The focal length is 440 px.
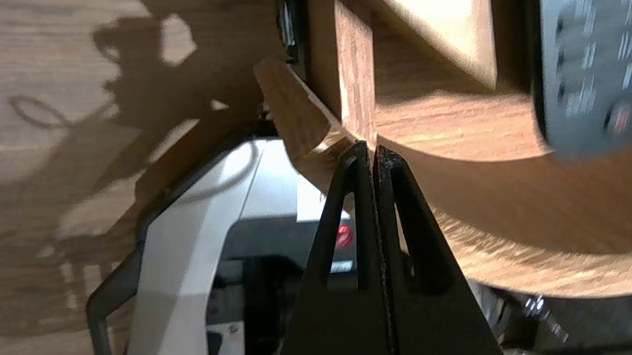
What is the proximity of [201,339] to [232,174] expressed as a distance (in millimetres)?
231

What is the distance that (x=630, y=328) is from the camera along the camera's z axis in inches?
24.43

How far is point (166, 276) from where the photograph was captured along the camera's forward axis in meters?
0.534

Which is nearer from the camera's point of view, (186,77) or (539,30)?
(539,30)

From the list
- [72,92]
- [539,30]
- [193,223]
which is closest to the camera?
[539,30]

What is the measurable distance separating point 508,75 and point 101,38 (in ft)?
2.160

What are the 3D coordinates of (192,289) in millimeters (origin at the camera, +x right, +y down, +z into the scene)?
(-148, 135, 542)

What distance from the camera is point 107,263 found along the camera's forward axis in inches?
31.31

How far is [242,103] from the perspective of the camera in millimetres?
725

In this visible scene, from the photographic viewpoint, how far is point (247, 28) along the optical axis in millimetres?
680

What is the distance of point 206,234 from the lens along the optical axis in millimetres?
518

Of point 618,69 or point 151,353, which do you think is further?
point 151,353

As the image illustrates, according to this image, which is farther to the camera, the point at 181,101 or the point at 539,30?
the point at 181,101

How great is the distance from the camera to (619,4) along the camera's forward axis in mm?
109

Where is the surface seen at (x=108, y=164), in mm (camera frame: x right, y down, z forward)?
(-332, -21, 723)

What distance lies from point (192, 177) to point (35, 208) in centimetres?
40.0

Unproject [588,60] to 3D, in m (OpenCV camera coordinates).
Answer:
(0.073, -0.032, 0.115)

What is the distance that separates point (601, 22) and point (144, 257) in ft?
1.695

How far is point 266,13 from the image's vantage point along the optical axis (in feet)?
2.225

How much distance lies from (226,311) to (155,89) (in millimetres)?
352

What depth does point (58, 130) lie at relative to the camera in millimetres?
690

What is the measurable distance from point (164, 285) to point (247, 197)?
151mm

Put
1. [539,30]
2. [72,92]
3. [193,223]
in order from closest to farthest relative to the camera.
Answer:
1. [539,30]
2. [193,223]
3. [72,92]
